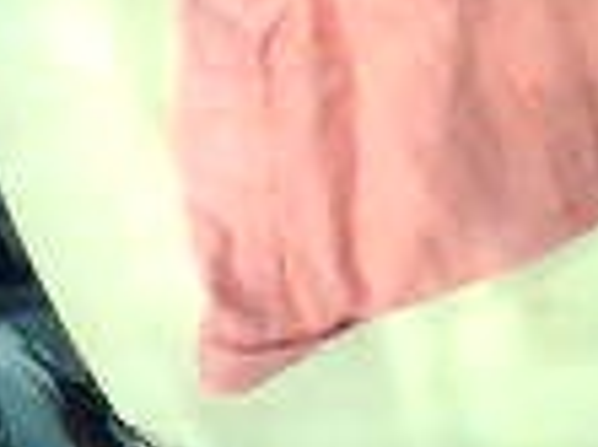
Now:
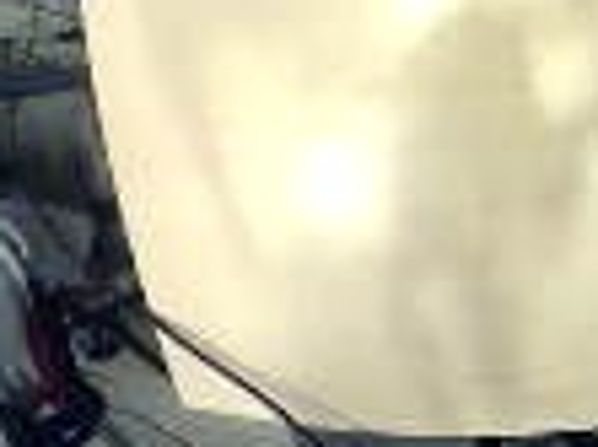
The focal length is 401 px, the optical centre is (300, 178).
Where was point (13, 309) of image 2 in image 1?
[48, 407]
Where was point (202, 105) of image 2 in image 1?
[119, 308]
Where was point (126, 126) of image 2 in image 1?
[76, 317]
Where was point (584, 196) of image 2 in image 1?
[403, 366]
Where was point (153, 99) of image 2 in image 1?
[87, 301]
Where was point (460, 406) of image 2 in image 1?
out of view
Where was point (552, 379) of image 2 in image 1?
out of view
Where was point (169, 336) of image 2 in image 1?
out of view
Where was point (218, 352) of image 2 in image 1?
out of view
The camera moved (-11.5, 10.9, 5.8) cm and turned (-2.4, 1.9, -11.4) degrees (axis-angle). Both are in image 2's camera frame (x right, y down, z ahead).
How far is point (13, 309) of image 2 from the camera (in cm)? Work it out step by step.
In image 1: (48, 407)
Lens distortion: too large to triangulate
Estimated depth: about 73.6 cm
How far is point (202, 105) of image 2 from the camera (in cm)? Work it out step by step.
In image 1: (119, 308)
Lens distortion: too large to triangulate
Estimated depth: about 24.8 cm
